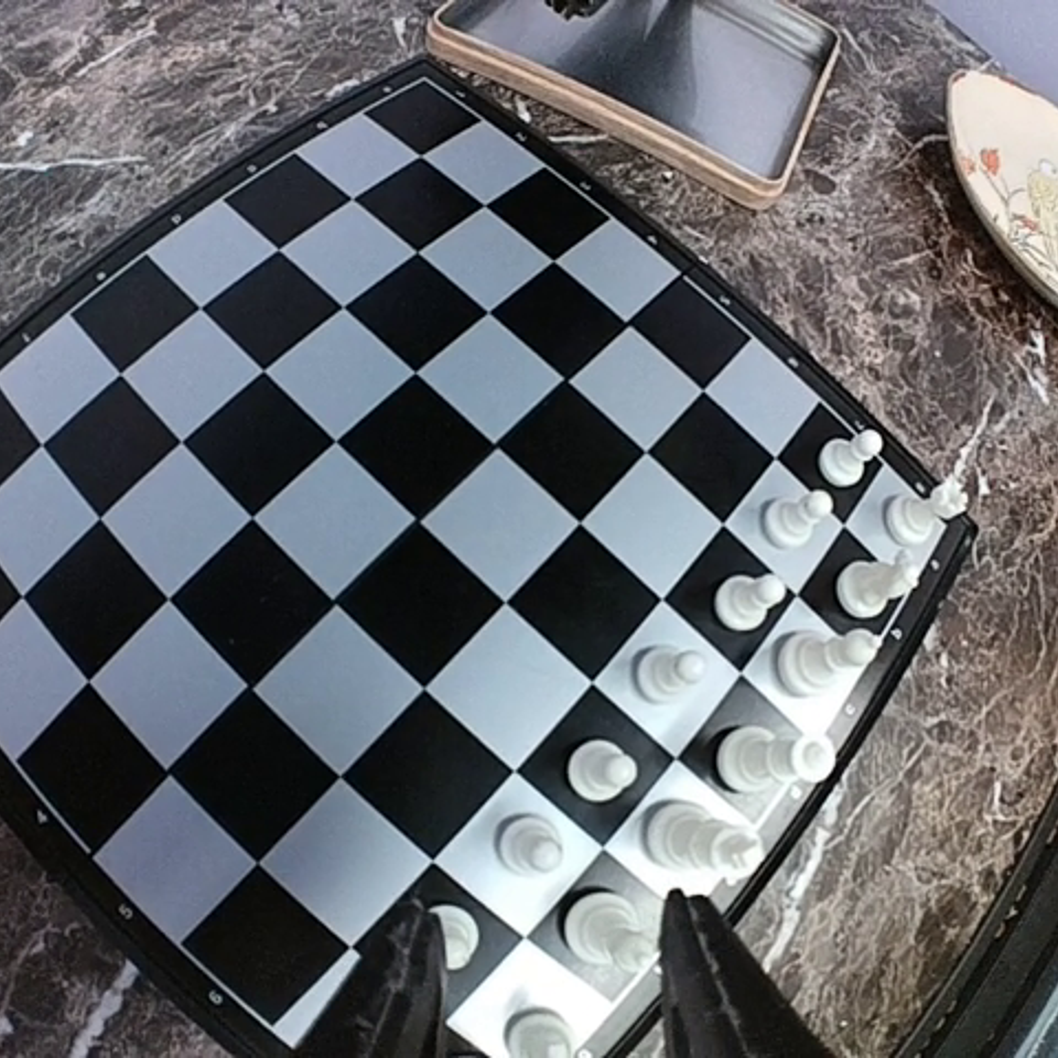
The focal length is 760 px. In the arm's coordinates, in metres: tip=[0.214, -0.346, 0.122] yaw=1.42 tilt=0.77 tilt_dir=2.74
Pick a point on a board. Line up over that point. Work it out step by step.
Board: at (263, 571)
Going straight down, the gripper lands at: (467, 863)
Offset right in the picture ≈ -0.054 m
Offset up in the picture ≈ 0.074 m
Picture right, in the arm's axes = (cos(yaw), sin(yaw)) = (cos(1.42), sin(1.42)) = (0.150, 0.989)
Picture up, in the arm's axes = (-sin(yaw), cos(yaw)) = (-0.989, 0.150)
Move = offset right × picture right + offset up × picture up = -0.054 × (0.150, 0.989) + 0.074 × (-0.989, 0.150) = (-0.081, -0.042) m
Target = tip + move = (0.214, -0.346) + (-0.081, -0.042) = (0.133, -0.388) m
Length of the move = √((-0.081)² + (-0.042)²) = 0.091 m
Lined up before the move (within 0.02 m)? 0.091 ≥ 0.02, so no
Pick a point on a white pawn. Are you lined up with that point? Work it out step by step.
White pawn: at (843, 457)
Going straight down, the gripper lands at: (467, 863)
Offset right in the picture ≈ 0.119 m
Offset up in the picture ≈ 0.116 m
Picture right, in the arm's axes = (cos(yaw), sin(yaw)) = (cos(1.42), sin(1.42)) = (0.150, 0.989)
Picture up, in the arm's axes = (-sin(yaw), cos(yaw)) = (-0.989, 0.150)
Move = offset right × picture right + offset up × picture up = 0.119 × (0.150, 0.989) + 0.116 × (-0.989, 0.150) = (-0.097, 0.135) m
Target = tip + move = (0.214, -0.346) + (-0.097, 0.135) = (0.117, -0.211) m
Length of the move = √((-0.097)² + 0.135²) = 0.166 m
Lined up (within 0.02 m)? 0.166 ≥ 0.02, so no
